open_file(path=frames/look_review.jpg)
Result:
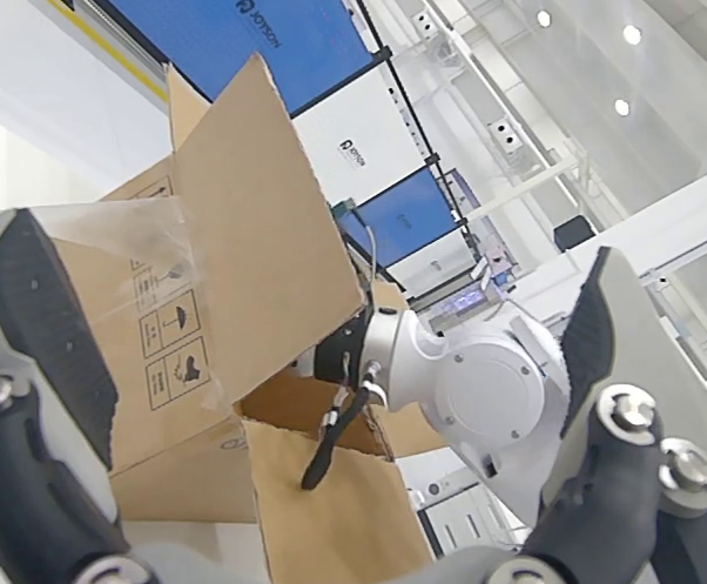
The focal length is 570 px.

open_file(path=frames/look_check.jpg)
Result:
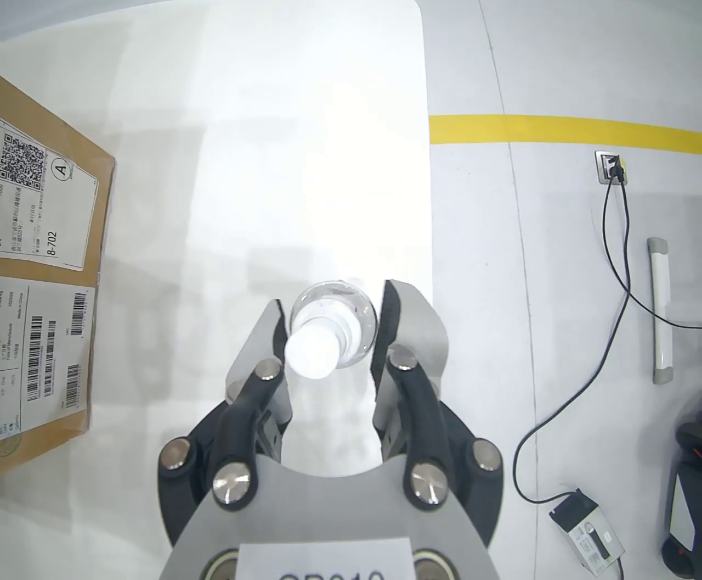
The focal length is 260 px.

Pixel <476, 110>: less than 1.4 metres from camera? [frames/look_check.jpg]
Yep.

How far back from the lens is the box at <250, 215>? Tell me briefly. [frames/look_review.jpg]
Close to 0.38 metres.

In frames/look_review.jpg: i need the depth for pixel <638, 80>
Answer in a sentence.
It's roughly 8.57 metres from the lens.

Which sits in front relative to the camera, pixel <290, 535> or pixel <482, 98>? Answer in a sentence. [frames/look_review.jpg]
That would be pixel <290, 535>.

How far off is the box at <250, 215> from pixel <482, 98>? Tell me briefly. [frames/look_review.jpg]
About 9.88 metres apart.

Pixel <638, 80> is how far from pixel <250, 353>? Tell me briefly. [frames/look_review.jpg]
About 9.94 metres.

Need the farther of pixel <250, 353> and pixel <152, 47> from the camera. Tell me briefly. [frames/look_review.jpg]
pixel <152, 47>

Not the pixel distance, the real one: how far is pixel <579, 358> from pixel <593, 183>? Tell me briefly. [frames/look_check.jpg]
Around 0.63 metres, point to point.

